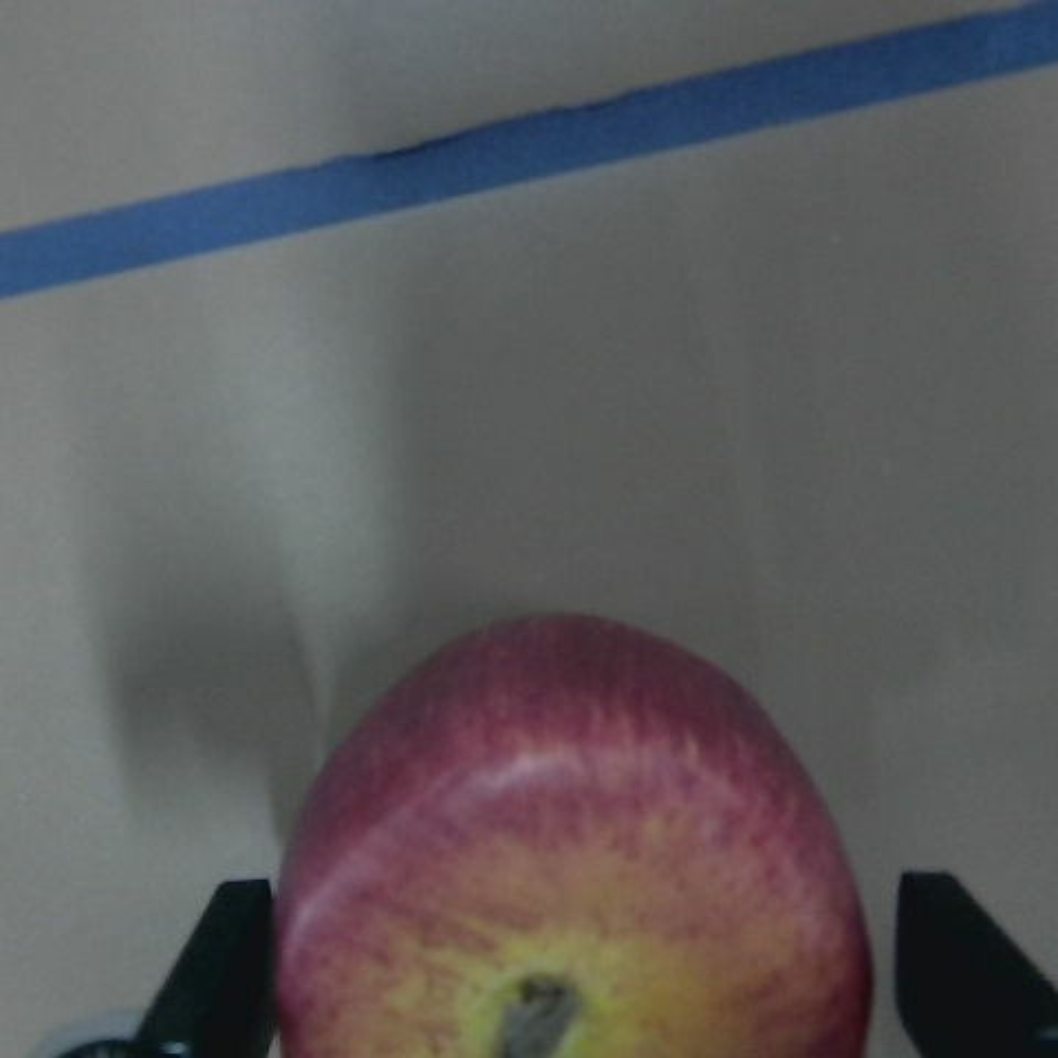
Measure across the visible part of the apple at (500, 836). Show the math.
Real span ~ 7.4 cm
Endpoints: (292, 836), (838, 836)
Apparent span = 838 - 292 = 546 px
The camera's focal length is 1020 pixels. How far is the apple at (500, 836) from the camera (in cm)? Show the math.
Depth = focal length * real span / apparent span = 1020 * 7.4 / 546 = 13.8 cm
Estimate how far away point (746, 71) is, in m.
0.16
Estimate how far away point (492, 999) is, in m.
0.13
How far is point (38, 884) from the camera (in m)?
0.18
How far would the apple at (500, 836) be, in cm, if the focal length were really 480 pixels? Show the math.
Depth = focal length * real span / apparent span = 480 * 7.4 / 546 = 6.5 cm
